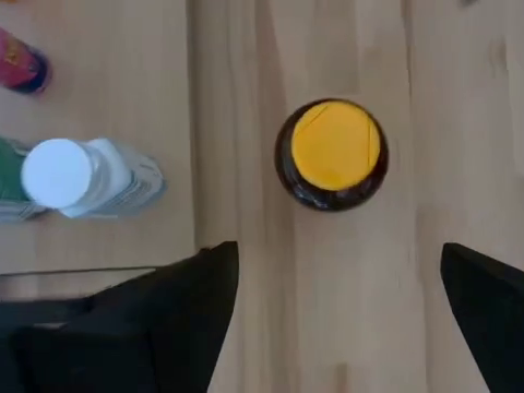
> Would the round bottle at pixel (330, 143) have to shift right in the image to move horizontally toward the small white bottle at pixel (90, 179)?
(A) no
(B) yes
(A)
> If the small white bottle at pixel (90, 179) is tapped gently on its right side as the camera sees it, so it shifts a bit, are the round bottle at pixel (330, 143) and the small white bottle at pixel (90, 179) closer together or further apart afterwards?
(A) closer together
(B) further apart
(B)
